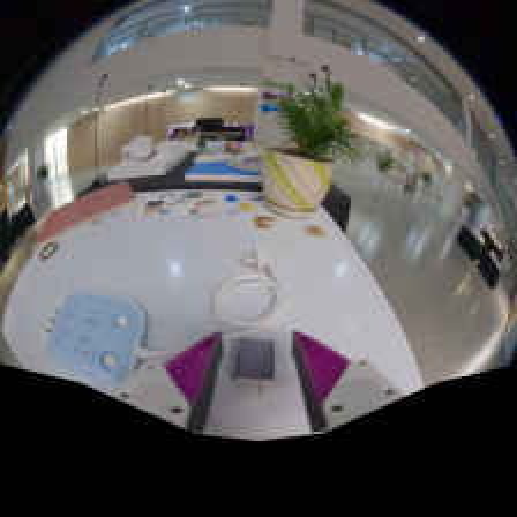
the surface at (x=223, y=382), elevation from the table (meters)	0.000
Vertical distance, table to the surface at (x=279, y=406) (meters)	0.000
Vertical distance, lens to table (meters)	0.208
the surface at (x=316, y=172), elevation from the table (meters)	0.128
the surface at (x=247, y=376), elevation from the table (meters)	0.015
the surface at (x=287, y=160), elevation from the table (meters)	0.142
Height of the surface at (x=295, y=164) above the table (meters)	0.138
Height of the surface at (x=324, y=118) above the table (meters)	0.251
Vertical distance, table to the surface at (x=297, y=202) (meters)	0.049
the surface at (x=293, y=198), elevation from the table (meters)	0.058
